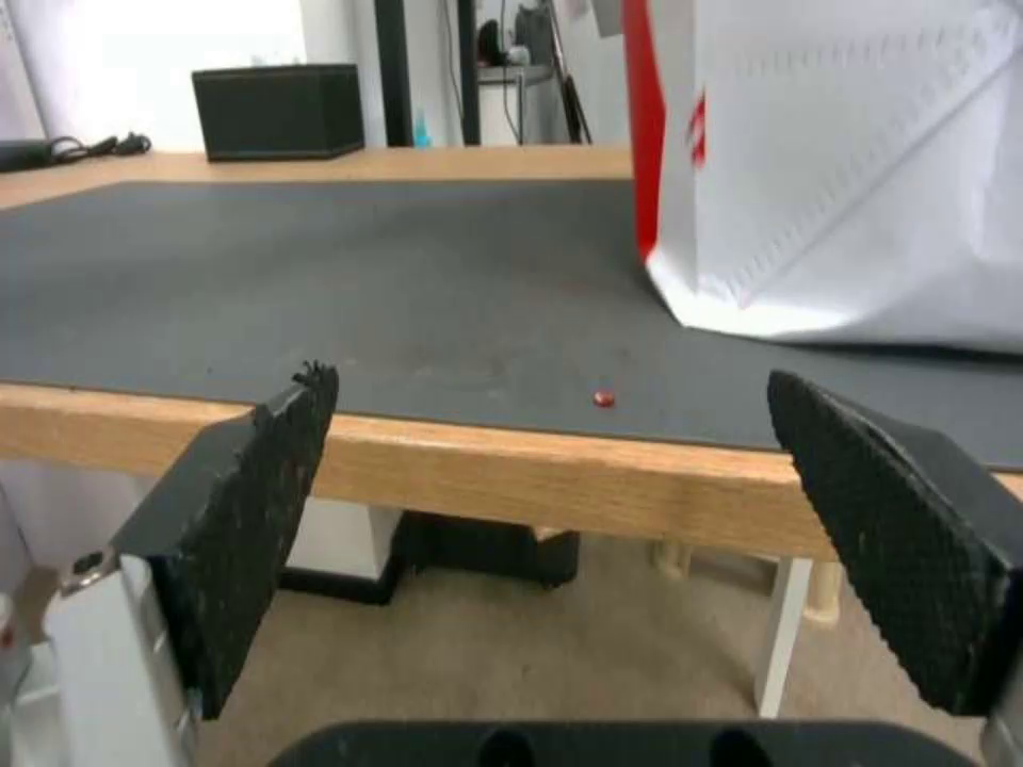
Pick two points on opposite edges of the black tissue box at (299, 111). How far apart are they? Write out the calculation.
True size ≈ 22.7 cm
Opposite edges: (200, 117), (360, 108)
Size in the image = √((360 − 200)² + (117 − 108)²) = 160 px
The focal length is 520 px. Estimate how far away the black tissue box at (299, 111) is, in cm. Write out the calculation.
Distance from the camera = focal length × true size / size in the image = 520 × 22.7 / 160 = 73.8 cm
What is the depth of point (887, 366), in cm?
23.2
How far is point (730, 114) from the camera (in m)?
0.232
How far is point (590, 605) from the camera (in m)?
1.151
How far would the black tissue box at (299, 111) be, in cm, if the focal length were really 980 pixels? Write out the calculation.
Distance from the camera = focal length × true size / size in the image = 980 × 22.7 / 160 = 139.0 cm
